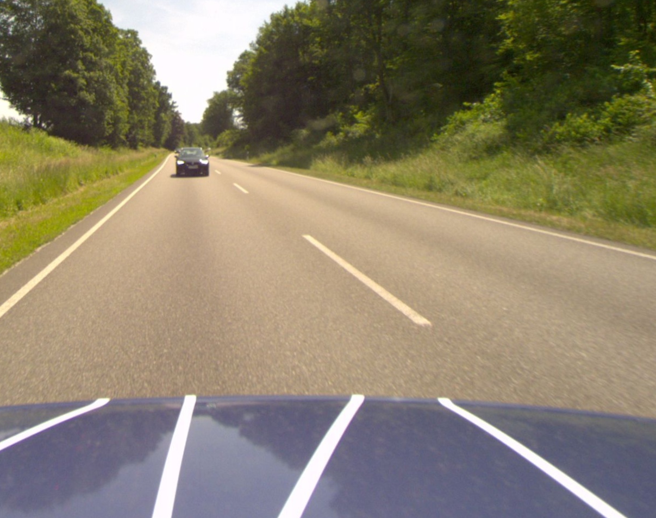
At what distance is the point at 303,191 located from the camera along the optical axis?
17262 mm

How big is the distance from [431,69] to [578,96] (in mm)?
17833

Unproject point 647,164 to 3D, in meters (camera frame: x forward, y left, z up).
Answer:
(13.60, -7.04, 2.35)

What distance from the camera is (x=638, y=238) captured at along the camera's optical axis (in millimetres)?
9812

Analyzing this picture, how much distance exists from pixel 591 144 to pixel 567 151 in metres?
0.63

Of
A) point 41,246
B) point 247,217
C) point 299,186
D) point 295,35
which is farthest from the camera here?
point 295,35

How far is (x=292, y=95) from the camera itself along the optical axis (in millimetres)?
65040

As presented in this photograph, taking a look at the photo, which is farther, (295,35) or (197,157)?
(295,35)

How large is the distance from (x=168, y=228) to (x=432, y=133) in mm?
20757

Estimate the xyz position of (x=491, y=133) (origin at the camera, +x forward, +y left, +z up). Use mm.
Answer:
(21121, -6085, 4970)

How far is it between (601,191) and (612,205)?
90.7 inches

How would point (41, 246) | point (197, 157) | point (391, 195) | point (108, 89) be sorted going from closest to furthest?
1. point (41, 246)
2. point (391, 195)
3. point (197, 157)
4. point (108, 89)

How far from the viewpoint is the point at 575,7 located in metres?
27.1

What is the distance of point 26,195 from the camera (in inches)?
449

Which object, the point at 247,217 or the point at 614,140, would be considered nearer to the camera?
the point at 247,217

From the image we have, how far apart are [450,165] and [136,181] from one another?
44.0 feet

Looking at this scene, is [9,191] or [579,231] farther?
[9,191]

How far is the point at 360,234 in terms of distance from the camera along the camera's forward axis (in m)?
9.40

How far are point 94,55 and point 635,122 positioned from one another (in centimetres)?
3700

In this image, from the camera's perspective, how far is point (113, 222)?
1030 cm

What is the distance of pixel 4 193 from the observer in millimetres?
10092

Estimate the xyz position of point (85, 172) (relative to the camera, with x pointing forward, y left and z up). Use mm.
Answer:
(19091, 10222, 3378)

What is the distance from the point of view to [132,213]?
11.7m
